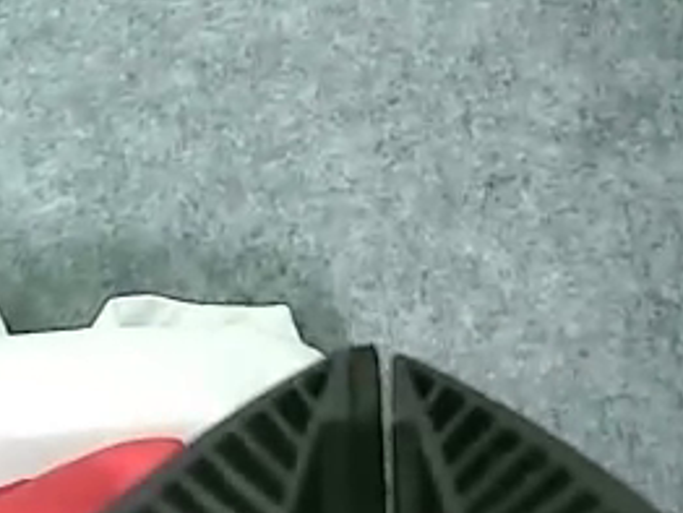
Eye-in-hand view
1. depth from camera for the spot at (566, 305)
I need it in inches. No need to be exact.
Approximately 12 in.
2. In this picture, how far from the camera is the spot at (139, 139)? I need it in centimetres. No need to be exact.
Approximately 32 cm.
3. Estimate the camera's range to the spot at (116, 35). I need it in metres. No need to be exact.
Approximately 0.33 m.
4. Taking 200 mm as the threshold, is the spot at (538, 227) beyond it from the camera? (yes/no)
Yes.
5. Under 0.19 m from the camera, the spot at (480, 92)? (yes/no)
No.
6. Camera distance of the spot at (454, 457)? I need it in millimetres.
Approximately 114 mm.
